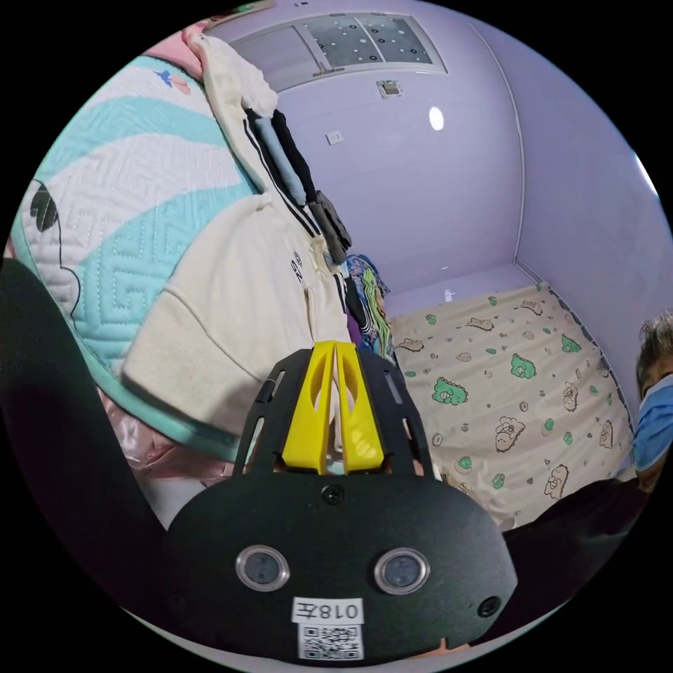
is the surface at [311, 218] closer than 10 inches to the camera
No

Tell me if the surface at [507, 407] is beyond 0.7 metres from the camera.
Yes

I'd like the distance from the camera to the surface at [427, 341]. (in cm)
~166.1 centimetres

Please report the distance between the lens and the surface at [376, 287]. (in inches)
~71.6 inches

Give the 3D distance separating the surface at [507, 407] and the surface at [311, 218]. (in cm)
~169.2 centimetres

